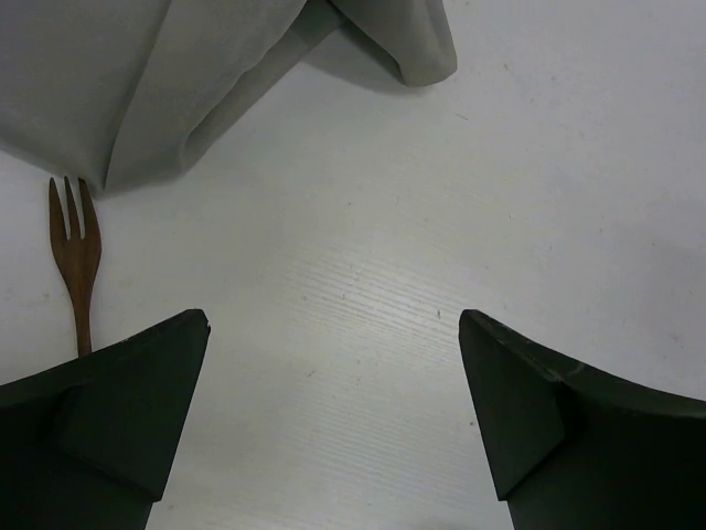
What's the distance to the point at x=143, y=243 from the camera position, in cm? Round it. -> 24
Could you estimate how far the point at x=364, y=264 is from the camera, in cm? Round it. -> 27
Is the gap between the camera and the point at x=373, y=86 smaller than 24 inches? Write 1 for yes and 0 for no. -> 1
